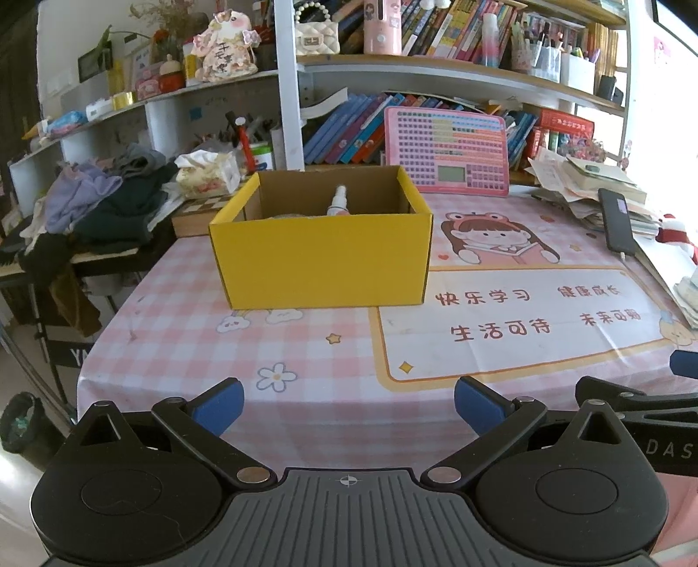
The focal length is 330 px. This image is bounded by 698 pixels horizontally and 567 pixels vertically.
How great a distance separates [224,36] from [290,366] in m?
0.720

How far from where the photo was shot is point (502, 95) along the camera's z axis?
0.771 m

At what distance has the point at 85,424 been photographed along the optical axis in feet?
0.217

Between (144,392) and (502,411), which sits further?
(144,392)

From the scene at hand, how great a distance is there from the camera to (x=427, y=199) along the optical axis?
26.94 inches

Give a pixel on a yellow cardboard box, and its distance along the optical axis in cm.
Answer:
(323, 257), 34.8 cm

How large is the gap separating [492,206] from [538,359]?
0.463 m

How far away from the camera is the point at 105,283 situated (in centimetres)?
95.2

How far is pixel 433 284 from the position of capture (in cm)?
42.4

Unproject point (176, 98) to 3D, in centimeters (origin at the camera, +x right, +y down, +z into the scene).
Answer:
(-54.4, -63.4, 76.6)

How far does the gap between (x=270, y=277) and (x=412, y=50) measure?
2.234ft

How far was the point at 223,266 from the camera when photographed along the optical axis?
1.150 ft

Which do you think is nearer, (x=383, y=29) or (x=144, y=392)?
(x=144, y=392)

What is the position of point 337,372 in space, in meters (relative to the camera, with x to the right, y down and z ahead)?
(-0.012, 0.068, 0.311)

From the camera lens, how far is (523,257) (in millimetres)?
487

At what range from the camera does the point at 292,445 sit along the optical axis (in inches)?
12.14

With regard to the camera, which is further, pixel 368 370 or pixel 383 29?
pixel 383 29

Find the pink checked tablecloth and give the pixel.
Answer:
(196, 332)

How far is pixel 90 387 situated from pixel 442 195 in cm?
75.9

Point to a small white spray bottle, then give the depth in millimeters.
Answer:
(339, 202), 480 millimeters
